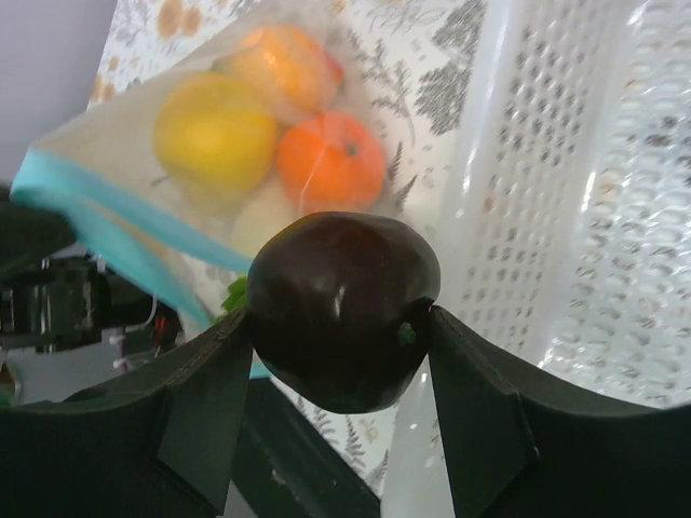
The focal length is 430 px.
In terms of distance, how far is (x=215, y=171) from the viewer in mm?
259

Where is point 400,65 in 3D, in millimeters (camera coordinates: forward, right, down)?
(308, 40, -145)

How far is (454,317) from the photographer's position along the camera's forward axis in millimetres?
132

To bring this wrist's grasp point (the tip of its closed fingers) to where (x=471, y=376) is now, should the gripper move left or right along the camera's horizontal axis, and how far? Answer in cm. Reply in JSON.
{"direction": "right", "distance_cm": 3.1}

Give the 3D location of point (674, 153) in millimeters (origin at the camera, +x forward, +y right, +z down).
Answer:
(217, 170, -57)

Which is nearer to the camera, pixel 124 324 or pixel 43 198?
pixel 43 198

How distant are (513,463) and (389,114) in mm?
280

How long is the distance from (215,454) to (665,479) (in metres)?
0.092

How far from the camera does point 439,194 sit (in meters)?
0.293

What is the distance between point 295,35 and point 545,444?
0.316m

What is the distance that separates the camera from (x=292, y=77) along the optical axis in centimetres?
29.0

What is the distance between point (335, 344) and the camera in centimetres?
11.0

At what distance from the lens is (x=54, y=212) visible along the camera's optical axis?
5.19 inches

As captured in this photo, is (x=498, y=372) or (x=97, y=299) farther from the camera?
(x=97, y=299)

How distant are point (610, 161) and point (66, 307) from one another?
0.425 meters

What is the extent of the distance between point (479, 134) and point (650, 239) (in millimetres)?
125

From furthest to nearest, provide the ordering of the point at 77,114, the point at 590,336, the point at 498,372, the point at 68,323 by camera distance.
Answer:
the point at 77,114 > the point at 68,323 > the point at 590,336 > the point at 498,372

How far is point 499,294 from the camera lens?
21.1 centimetres

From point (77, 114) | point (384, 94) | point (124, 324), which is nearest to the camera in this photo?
point (384, 94)

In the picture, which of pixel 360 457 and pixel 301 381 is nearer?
pixel 301 381

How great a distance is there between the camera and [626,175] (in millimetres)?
229

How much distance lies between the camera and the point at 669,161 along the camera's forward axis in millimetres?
219

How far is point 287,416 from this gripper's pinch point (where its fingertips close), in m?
0.257

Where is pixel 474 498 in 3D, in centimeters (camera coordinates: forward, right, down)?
(9.6, 2.9, 5.3)

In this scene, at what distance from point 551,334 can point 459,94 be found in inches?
6.52

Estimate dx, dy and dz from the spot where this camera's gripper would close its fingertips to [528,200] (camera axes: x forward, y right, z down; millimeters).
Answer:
(57, 91, -50)

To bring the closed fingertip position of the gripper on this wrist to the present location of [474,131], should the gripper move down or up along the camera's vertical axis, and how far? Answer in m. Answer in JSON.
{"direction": "up", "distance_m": 0.074}
